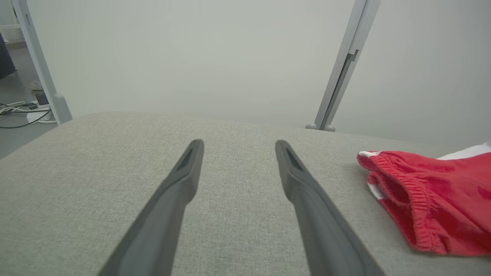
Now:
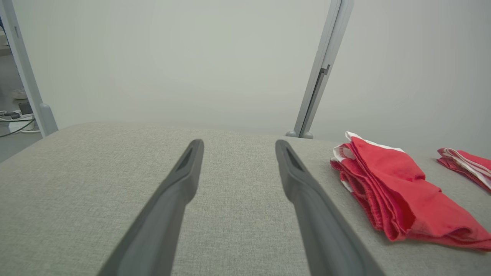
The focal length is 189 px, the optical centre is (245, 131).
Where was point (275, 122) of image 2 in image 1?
[295, 113]
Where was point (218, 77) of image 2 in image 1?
[234, 64]
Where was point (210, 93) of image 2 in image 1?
[225, 82]
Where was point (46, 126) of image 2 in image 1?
[61, 116]
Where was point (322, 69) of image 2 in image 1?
[349, 54]
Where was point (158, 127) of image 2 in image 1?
[172, 118]
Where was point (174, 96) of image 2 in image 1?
[188, 85]
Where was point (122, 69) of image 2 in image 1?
[134, 56]
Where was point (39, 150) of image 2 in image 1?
[46, 142]
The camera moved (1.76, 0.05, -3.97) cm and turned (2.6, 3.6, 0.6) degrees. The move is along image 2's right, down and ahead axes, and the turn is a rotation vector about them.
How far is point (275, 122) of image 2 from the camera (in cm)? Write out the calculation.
In image 1: (295, 113)
Lens distortion: small
With the camera's turn undone = (295, 113) rotated by (-2.6, -3.6, -0.6) degrees = (282, 121)
Shift in x = 282 − 275 = 7 px, too small to triangulate
Depth ≈ 73.3 cm
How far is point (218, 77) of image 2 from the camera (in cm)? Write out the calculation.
In image 1: (234, 64)
Lens distortion: small
With the camera's turn undone = (234, 64) rotated by (-2.6, -3.6, -0.6) degrees = (222, 73)
Shift in x = 222 − 218 = 4 px, too small to triangulate
Depth ≈ 65.3 cm
